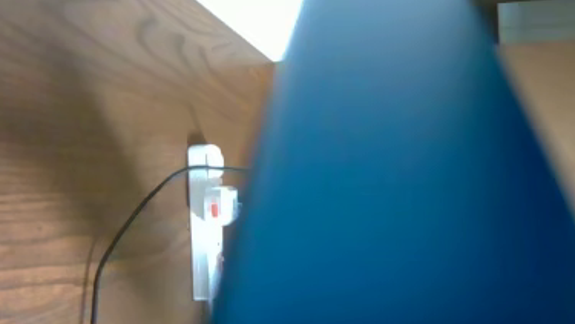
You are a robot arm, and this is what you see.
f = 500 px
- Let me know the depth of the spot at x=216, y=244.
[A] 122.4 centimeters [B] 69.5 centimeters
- B
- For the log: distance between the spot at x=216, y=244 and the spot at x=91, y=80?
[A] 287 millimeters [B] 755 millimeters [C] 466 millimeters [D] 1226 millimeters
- A
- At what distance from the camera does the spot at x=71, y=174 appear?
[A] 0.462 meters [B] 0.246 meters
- A
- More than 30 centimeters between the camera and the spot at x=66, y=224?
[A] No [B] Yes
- B
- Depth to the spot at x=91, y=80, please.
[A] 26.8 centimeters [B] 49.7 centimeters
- B
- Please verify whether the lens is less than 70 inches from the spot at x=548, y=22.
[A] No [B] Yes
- A
